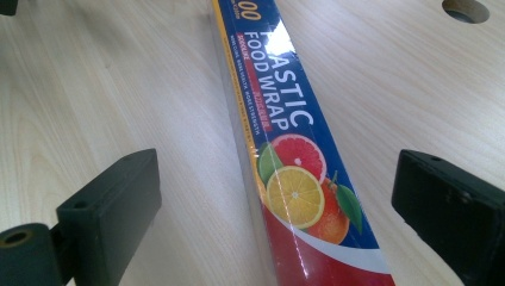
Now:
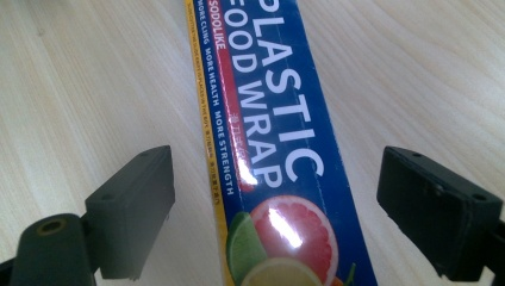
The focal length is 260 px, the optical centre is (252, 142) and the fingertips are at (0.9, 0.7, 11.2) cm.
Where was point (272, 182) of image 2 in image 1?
[282, 127]
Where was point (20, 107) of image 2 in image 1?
[91, 113]
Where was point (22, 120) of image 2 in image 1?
[92, 121]
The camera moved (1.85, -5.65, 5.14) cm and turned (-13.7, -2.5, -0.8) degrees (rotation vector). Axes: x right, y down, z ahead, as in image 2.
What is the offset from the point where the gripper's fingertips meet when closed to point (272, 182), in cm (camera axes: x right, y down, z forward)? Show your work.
In image 1: (282, 127)
Lens distortion: small
Corrected for the turn = (282, 127) rotated by (13.7, 2.5, 0.8) degrees = (296, 63)
Disparity in y = 63 - 182 = -119 px
Pixels from centre = 63 - 142 = -79 px
Depth = (focal length * move down - pixels from centre * move ahead) / disparity = (260 * (-5.65) - (-79) * 5.14) / (-119) = (-1469 - (-406.06)) / (-119) = -1062.94 / (-119) = 8.9 cm
Right of the camera = (x - centre x) * depth / focal length = (272 - 252) * 8.9 / 260 = 0.7 cm
Down from the camera = (y - centre y) * depth / focal length = (182 - 142) * 8.9 / 260 = 1.4 cm
Offset = (right, down, depth) - fingertips = (0.7, 1.4, 8.9) - (0.9, 0.7, 11.2) = (-0.2, 0.7, -2.3) cm
Between the fingers? yes
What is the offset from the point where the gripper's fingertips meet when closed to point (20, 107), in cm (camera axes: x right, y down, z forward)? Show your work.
In image 1: (91, 113)
Lens distortion: small
Corrected for the turn = (91, 113) rotated by (13.7, 2.5, 0.8) degrees = (98, 46)
Disparity in x = 98 - 20 = 78 px
Pixels from centre = 98 - 252 = -154 px
Depth = (focal length * move right - pixels from centre * move ahead) / disparity = (260 * 1.85 - (-154) * 5.14) / 78 = (481 - (-791.56)) / 78 = 1272.56 / 78 = 16.3 cm
Right of the camera ~ -14.7 cm
Down from the camera ~ -2.2 cm
Offset = (right, down, depth) - fingertips = (-14.7, -2.2, 16.3) - (0.9, 0.7, 11.2) = (-15.6, -2.9, 5.1) cm
Between the fingers? no
